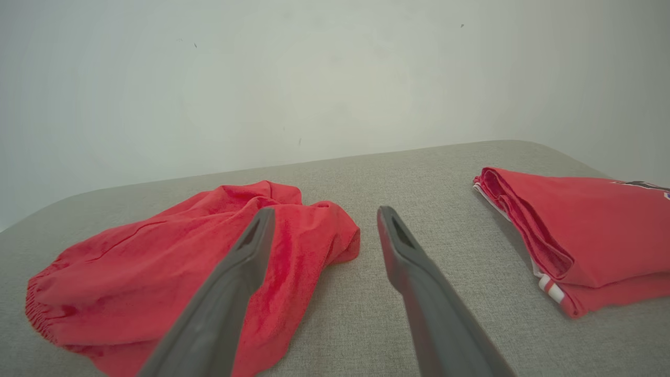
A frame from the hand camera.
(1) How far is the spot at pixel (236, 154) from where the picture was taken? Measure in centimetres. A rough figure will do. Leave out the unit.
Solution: 66
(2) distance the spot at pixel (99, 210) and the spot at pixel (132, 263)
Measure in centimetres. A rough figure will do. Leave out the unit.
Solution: 33
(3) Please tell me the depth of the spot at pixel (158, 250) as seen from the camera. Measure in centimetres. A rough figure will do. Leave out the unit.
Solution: 19
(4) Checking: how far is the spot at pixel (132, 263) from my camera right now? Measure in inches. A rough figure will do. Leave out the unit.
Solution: 7
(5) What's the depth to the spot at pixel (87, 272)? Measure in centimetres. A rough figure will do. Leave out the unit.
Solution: 19
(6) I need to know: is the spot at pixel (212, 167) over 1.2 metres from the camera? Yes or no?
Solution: no
